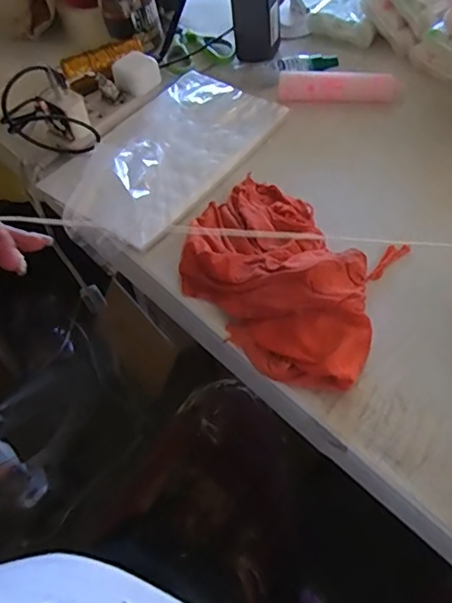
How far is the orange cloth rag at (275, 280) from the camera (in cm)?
46.4
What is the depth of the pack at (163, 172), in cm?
57.8
